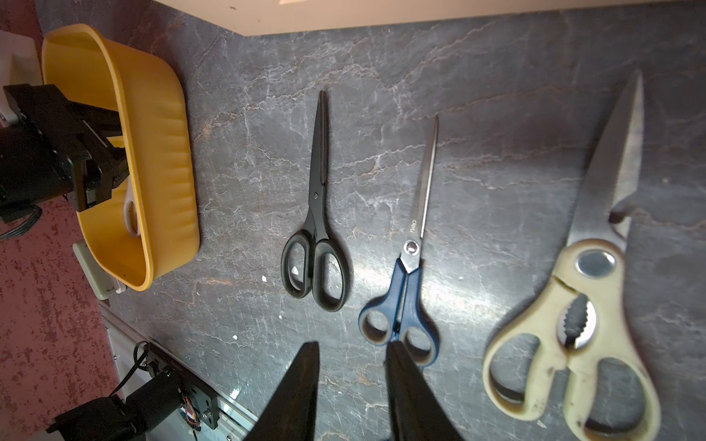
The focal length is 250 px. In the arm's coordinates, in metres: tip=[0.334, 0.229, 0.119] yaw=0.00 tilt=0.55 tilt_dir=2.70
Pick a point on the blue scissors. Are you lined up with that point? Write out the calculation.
Blue scissors: at (398, 307)
Spot straight below the gripper: (417, 261)
Offset right in the image ≈ -0.012 m
Offset up in the image ≈ -0.039 m
Image right, in the arm's axes = (cos(yaw), sin(yaw)) = (cos(0.00), sin(0.00)) = (1.000, 0.000)
Image up, in the arm's axes = (-sin(yaw), cos(yaw)) = (0.000, 1.000)
Move = offset right × image right + offset up × image up = -0.012 × (1.000, 0.000) + (-0.039) × (0.000, 1.000) = (-0.012, -0.039) m
New position = tip + move = (0.334, 0.229) + (-0.012, -0.039) = (0.322, 0.190) m
Distance to move = √((-0.012)² + (-0.039)²) = 0.041 m
Lined up (within 0.02 m)? 0.041 ≥ 0.02, so no
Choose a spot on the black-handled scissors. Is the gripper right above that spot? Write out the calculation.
Black-handled scissors: at (312, 236)
Spot straight below the gripper: (417, 261)
Offset right in the image ≈ -0.093 m
Offset up in the image ≈ 0.003 m
Image right, in the arm's axes = (cos(yaw), sin(yaw)) = (cos(0.00), sin(0.00)) = (1.000, 0.000)
Image up, in the arm's axes = (-sin(yaw), cos(yaw)) = (0.000, 1.000)
Move = offset right × image right + offset up × image up = -0.093 × (1.000, 0.000) + 0.003 × (0.000, 1.000) = (-0.093, 0.003) m
New position = tip + move = (0.334, 0.229) + (-0.093, 0.003) = (0.241, 0.232) m
Distance to move = √((-0.093)² + 0.003²) = 0.093 m
Lined up (within 0.02 m)? 0.093 ≥ 0.02, so no
